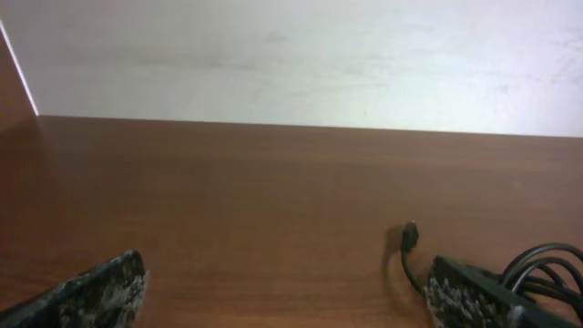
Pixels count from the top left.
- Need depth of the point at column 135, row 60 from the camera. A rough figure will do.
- 57 cm
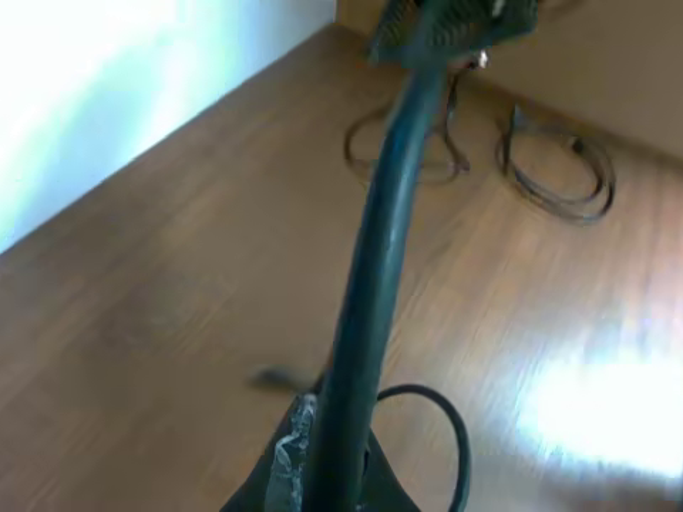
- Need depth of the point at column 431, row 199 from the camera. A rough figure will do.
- 64 cm
